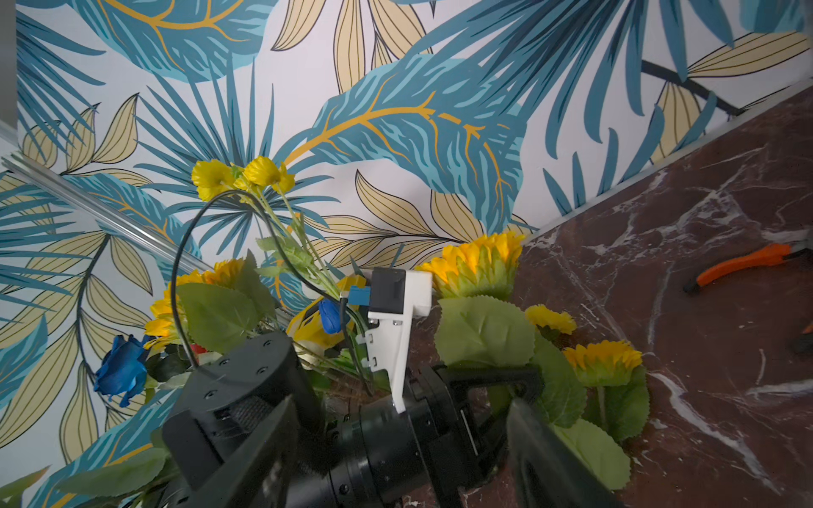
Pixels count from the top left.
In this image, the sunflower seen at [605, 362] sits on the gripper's right.
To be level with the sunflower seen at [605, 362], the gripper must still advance 18 centimetres.
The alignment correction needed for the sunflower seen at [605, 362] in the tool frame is 23 centimetres right and 17 centimetres down.
